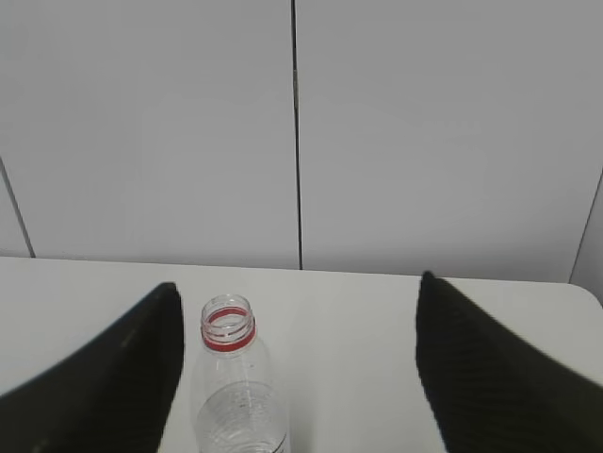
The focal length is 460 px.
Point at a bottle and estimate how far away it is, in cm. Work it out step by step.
Position in the image: (239, 412)
Edge pixels: (193, 373), (274, 373)
Span in the image = 274 - 193 = 81 px
Actual span: about 5.0 cm
Distance = focal length * actual span / span in the image = 460 * 5.0 / 81 = 28.4 cm
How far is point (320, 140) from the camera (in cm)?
58.2
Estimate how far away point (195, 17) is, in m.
0.523
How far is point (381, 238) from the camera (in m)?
0.647
